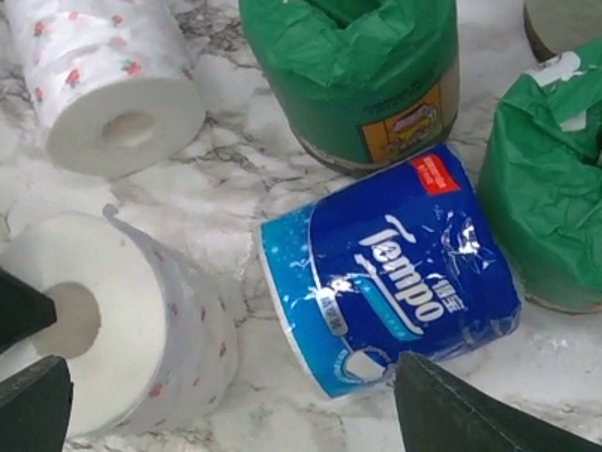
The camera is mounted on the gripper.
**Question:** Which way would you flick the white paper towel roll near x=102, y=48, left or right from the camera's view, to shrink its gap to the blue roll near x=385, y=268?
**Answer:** right

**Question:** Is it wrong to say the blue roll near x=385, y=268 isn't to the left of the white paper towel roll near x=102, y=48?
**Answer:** no

